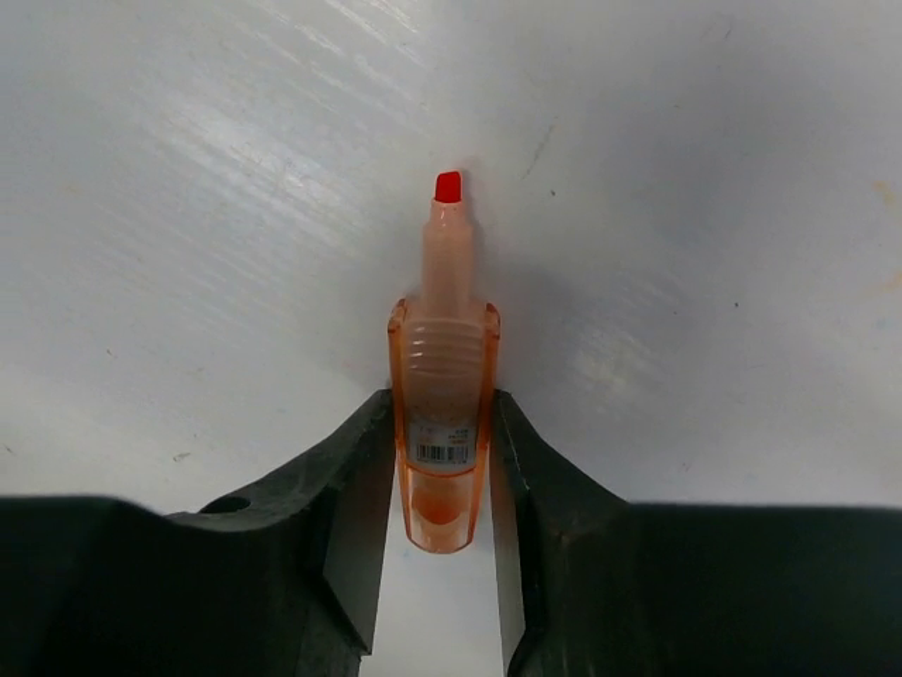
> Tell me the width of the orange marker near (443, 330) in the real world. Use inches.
1.0 in
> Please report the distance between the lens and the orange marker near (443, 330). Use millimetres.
129 mm
